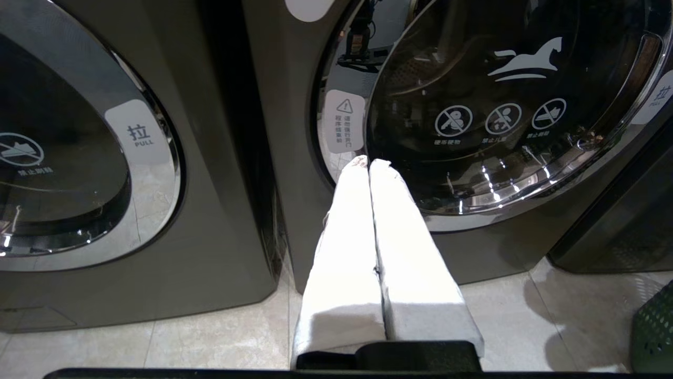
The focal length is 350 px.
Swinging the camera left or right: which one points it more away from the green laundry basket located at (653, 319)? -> Left.
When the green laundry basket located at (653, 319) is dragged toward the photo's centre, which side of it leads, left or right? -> Left.
